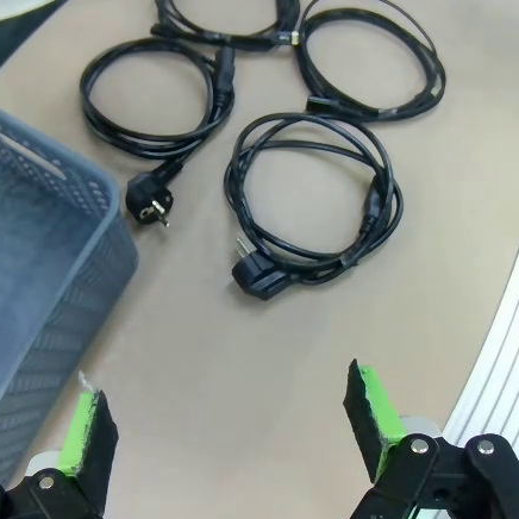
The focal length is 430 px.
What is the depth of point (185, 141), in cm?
38.0
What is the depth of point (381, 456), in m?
0.102
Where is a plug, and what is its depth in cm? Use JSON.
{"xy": [257, 275], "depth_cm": 34.0}
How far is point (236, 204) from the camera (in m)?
0.373
